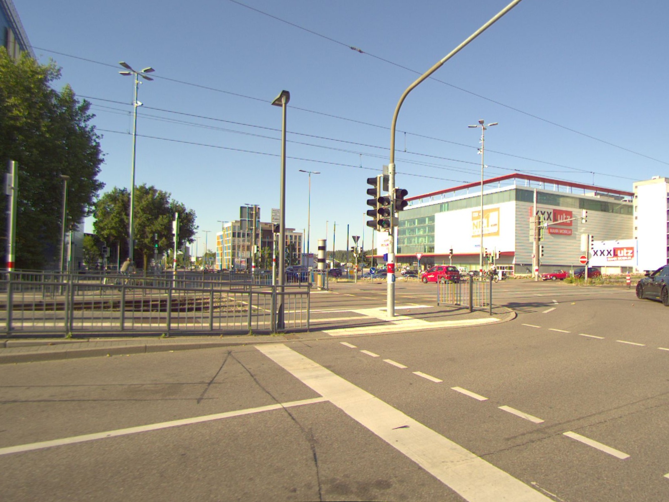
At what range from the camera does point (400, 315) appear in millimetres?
10227

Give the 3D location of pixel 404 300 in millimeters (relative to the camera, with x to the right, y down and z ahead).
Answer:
(2384, 1605, 13782)

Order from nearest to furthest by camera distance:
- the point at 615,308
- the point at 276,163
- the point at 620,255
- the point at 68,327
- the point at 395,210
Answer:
the point at 68,327
the point at 276,163
the point at 395,210
the point at 615,308
the point at 620,255

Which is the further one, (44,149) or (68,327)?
(44,149)

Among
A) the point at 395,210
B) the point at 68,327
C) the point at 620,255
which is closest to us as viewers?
the point at 68,327

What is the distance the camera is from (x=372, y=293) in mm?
16947

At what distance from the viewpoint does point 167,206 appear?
53.0 m

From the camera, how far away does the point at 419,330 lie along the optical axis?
27.8 feet

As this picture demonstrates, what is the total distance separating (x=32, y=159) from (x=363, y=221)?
2955 cm

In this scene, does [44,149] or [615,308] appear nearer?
[615,308]

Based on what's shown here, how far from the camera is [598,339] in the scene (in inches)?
304

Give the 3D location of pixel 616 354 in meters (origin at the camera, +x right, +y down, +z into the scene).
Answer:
(4.54, 1.61, 6.47)

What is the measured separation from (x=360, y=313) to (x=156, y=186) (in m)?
48.6

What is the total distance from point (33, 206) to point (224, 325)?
34468 mm

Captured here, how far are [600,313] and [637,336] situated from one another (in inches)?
144

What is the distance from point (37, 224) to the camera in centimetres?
3572

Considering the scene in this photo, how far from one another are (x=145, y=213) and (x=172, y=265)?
110 ft

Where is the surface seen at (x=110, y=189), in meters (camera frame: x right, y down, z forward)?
(-26.88, -7.04, 50.47)

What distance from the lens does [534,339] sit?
25.0 feet

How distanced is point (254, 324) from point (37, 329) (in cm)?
335

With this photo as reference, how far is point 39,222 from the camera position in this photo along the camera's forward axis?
107 ft

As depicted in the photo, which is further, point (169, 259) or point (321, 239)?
point (321, 239)

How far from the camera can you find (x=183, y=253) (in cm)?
3352
